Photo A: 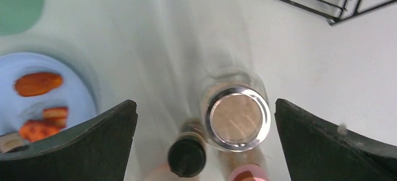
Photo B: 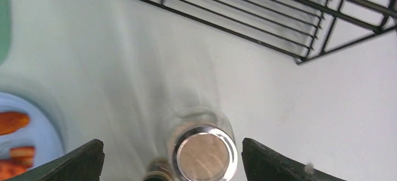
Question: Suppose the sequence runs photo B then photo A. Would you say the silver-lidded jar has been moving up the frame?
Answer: yes

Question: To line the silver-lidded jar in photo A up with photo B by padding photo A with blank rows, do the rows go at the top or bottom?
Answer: top

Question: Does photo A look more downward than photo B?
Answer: yes

